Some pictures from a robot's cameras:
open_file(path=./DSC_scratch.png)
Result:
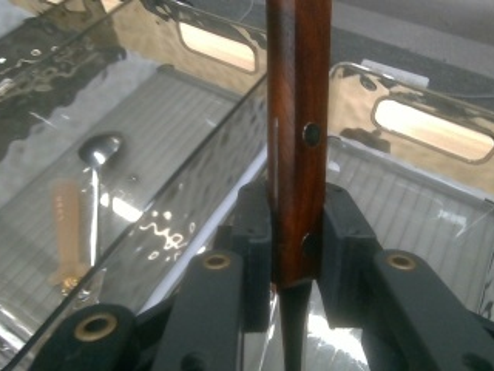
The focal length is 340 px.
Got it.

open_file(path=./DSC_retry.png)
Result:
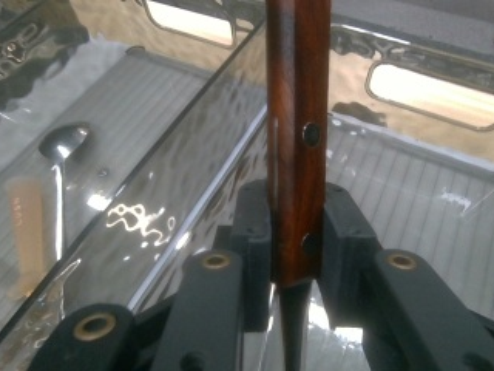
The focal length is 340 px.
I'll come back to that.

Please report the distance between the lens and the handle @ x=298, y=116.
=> 3.1in.
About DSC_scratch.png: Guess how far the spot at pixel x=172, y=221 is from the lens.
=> 8.2in.
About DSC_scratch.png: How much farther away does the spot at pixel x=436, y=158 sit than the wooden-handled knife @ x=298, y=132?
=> 6.7in.
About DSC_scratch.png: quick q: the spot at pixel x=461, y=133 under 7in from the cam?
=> No.
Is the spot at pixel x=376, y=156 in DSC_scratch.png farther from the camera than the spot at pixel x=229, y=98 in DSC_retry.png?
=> Yes.
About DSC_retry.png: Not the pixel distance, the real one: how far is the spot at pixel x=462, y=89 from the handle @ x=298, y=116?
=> 6.7in.
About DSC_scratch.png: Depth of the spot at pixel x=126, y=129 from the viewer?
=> 12.2in.
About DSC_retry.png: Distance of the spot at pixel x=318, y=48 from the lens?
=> 3.0in.
